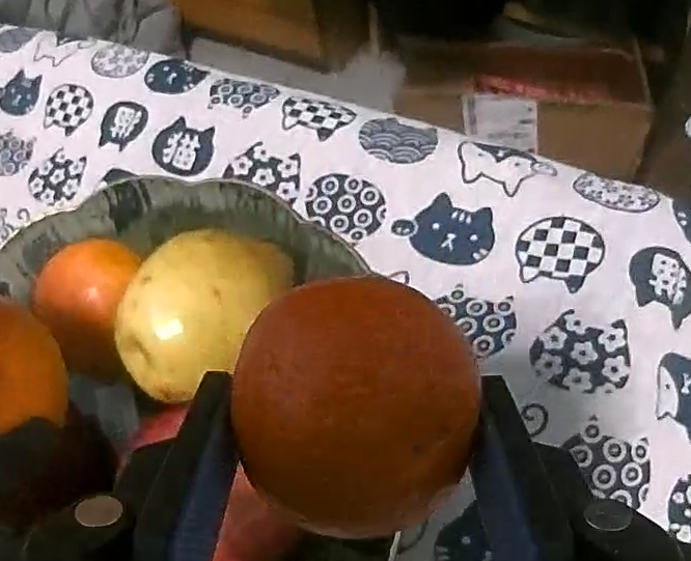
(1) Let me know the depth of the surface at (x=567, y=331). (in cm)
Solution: About 25.2cm
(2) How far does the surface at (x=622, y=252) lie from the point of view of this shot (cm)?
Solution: About 25.8cm
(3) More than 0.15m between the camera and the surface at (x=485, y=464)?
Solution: No
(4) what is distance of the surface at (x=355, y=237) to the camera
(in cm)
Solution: About 30.6cm
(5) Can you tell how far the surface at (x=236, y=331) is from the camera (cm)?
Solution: About 22.5cm
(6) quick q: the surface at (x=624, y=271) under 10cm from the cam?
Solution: No
